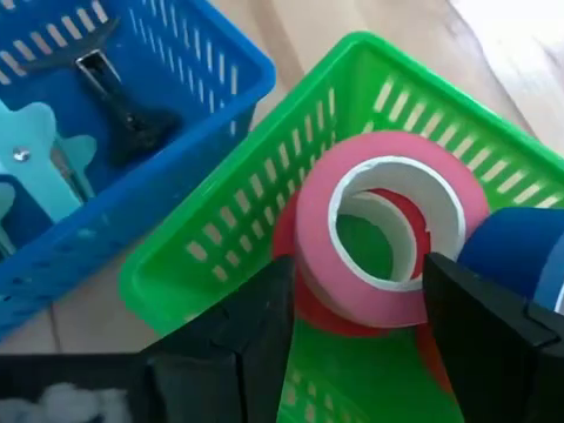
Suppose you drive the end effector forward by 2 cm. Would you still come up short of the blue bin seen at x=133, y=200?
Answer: no
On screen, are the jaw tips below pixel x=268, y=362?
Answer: no
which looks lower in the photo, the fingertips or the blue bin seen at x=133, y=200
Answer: the fingertips
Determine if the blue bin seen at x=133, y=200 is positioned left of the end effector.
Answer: yes
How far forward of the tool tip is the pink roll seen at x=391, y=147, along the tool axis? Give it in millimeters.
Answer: approximately 23 mm
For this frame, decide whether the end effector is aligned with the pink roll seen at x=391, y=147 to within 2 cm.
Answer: no
